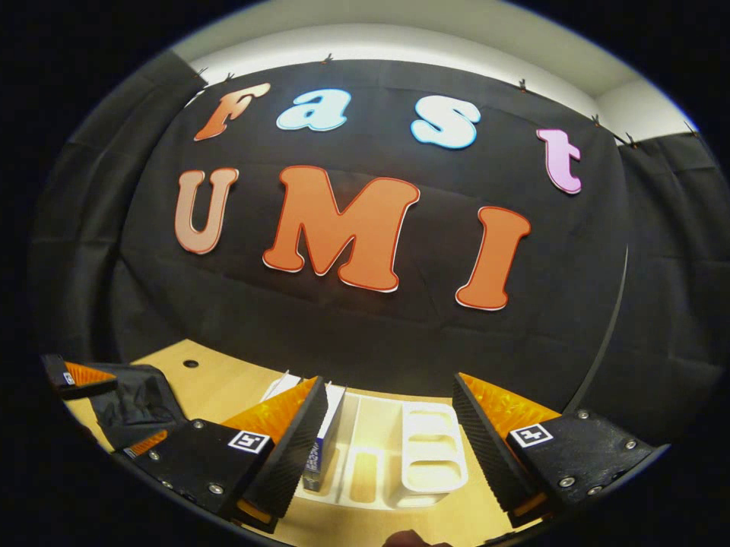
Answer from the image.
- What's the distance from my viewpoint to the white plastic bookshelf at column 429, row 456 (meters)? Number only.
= 0.239
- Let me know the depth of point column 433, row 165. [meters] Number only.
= 0.482
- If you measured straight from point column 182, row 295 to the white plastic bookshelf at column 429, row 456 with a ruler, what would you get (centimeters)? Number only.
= 79.6
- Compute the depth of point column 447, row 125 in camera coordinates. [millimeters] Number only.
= 464
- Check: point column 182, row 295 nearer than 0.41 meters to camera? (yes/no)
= no
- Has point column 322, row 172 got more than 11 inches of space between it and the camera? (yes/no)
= yes
